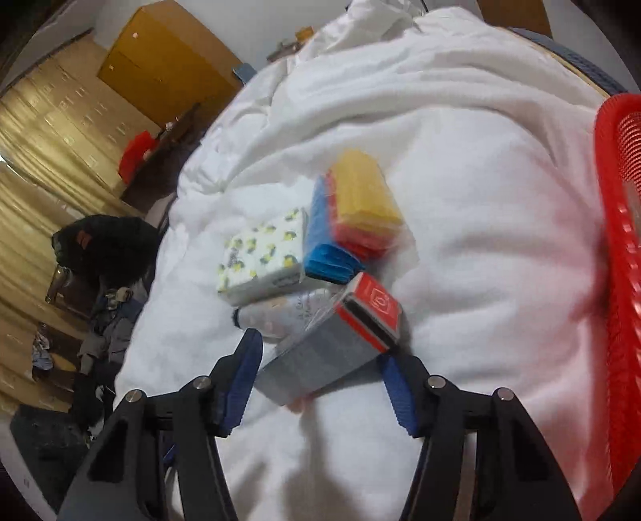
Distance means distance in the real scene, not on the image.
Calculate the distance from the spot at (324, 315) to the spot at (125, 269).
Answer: 131.7cm
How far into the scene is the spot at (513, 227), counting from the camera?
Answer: 8.8cm
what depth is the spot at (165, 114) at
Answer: 161.2cm
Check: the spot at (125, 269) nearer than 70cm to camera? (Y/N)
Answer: N
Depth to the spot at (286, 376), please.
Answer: 11.7cm
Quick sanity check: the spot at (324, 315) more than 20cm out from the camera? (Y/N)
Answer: N
